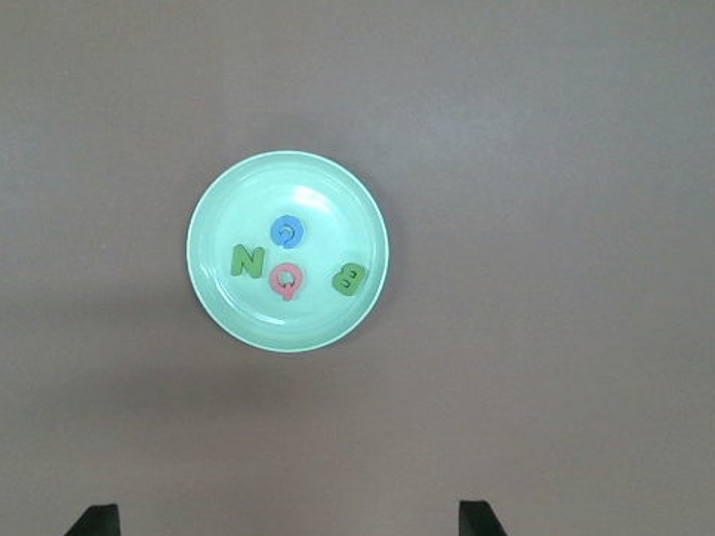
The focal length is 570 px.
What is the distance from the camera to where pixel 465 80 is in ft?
1.895

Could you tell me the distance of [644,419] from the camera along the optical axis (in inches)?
24.60

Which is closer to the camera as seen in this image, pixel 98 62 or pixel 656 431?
pixel 98 62

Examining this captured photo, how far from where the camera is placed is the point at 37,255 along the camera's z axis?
57.5 cm

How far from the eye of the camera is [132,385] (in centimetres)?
59.4

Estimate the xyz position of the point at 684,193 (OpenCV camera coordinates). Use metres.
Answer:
(0.330, -0.075, 0.599)

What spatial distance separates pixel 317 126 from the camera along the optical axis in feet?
1.888

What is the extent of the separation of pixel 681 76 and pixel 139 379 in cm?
62.9

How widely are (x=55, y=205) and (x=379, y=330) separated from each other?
1.170ft

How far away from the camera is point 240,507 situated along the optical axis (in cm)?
61.5

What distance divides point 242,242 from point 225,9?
0.224 m

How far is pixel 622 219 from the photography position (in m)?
0.600

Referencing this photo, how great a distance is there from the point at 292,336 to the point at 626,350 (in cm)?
35.4

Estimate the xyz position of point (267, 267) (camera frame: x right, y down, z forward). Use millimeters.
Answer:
(-93, 0, 583)

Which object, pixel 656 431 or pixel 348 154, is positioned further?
pixel 656 431

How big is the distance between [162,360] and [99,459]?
13.6cm

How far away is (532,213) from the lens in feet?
1.952

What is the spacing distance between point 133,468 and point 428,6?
567 mm

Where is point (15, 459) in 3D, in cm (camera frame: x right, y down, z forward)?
(-37.8, 21.1, 59.7)

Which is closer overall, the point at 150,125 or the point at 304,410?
the point at 150,125

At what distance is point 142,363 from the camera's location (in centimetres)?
59.2
